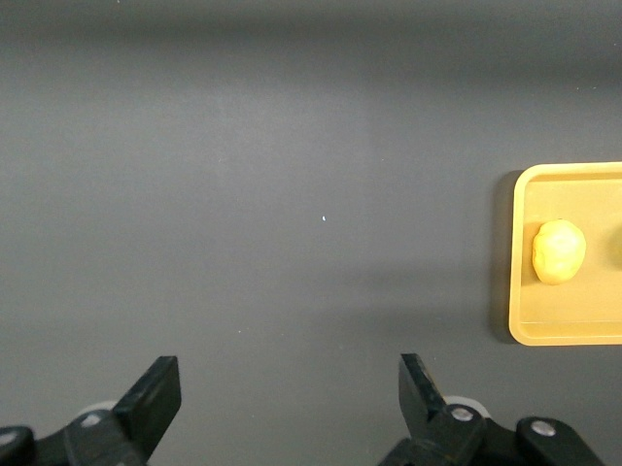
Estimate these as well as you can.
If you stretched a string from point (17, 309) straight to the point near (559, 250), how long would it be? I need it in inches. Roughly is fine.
Roughly 32 inches in a straight line.
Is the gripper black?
Yes, the gripper is black.
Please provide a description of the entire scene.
A plain grey surface fills most of the view, with a yellow tray partly visible at the right edge. A rounded, lumpy yellow object rests inside the tray. Two black gripper fingers extend into view along the bottom edge.
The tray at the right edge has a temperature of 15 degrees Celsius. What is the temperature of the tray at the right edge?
The temperature of the tray is 15 degrees Celsius.
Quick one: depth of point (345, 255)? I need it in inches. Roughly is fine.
The depth is 22 inches.
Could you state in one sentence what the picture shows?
The picture shows a grey surface seen from above a robotic gripper, with a yellow tray holding a rounded yellow object on the right.
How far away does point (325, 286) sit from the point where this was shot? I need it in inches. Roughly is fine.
It's about 22 inches away.
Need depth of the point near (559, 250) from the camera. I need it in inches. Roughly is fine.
It's 20 inches away.
